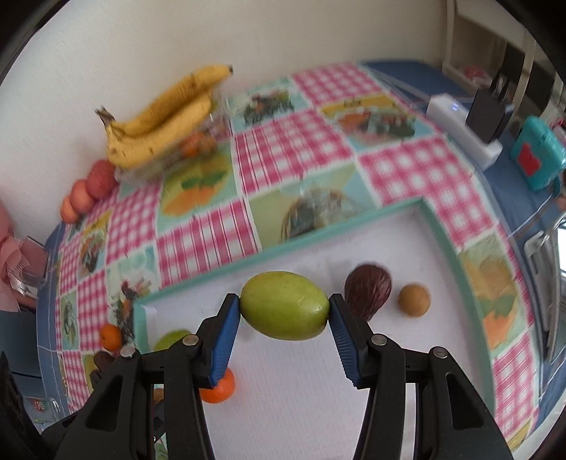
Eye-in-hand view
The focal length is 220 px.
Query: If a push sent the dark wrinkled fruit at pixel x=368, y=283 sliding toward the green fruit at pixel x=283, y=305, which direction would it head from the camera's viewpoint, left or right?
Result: Left
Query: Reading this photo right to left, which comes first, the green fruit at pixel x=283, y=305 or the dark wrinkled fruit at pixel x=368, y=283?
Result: The dark wrinkled fruit
